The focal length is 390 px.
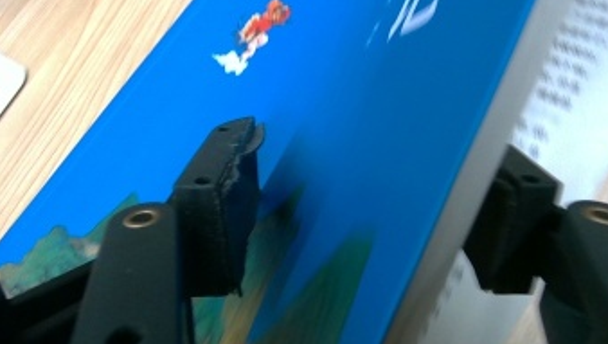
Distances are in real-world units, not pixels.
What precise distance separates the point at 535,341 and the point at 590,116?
79 millimetres

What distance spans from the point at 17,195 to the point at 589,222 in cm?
24.2

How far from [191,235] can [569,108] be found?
13.4cm

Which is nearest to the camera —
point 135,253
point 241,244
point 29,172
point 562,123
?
point 135,253

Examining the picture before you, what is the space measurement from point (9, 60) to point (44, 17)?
0.111ft

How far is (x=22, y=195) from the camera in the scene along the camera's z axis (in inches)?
8.05

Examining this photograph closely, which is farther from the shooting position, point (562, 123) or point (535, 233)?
point (562, 123)

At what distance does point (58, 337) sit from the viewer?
0.219ft

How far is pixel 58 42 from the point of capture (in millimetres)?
234

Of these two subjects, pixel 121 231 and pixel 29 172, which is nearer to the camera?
pixel 121 231

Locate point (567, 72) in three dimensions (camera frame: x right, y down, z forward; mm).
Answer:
(97, -36, 136)

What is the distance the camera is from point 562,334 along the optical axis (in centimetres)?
6.6

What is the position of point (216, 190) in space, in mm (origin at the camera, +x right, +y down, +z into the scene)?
(-16, 3, 74)

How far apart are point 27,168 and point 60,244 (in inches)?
3.80

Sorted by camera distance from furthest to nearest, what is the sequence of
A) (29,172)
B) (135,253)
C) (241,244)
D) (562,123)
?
(29,172) > (562,123) > (241,244) > (135,253)

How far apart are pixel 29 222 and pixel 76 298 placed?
10.4 centimetres

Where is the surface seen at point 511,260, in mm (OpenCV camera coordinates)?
(41, 18, 76)

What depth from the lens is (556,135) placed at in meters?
0.133

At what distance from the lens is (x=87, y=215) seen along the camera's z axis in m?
0.140

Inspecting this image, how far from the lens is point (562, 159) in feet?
0.427

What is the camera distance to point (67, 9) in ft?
0.792

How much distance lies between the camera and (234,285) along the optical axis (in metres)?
0.081
